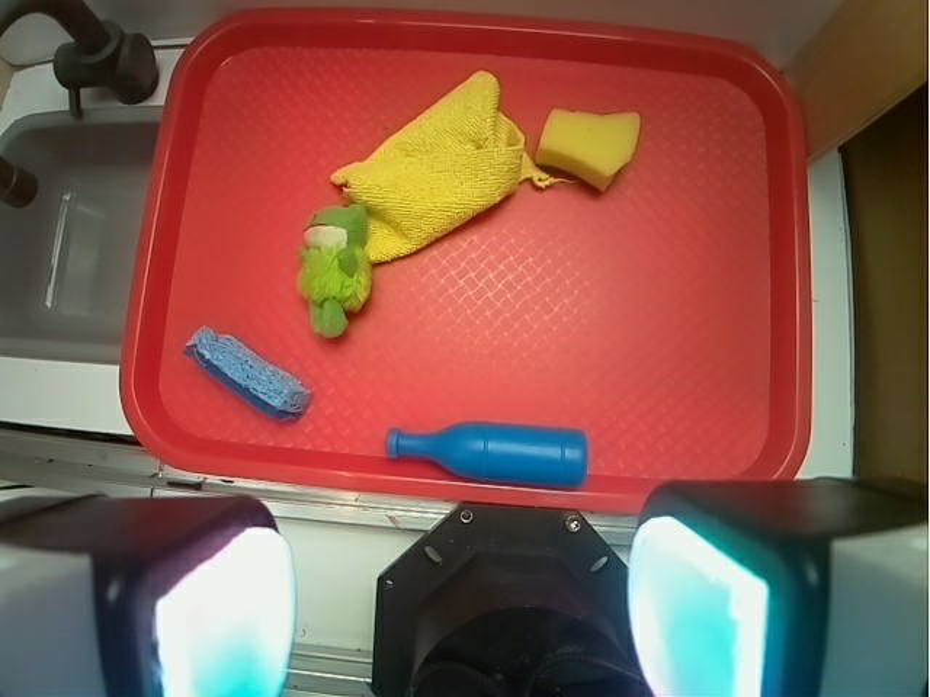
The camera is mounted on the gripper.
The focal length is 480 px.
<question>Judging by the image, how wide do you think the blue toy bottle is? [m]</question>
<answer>0.031</answer>
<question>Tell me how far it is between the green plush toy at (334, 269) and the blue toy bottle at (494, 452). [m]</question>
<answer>0.136</answer>
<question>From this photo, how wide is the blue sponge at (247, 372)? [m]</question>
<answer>0.026</answer>
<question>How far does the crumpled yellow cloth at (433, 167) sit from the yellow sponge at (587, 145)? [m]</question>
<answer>0.094</answer>
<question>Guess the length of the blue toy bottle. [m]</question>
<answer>0.113</answer>
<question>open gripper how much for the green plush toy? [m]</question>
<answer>0.041</answer>
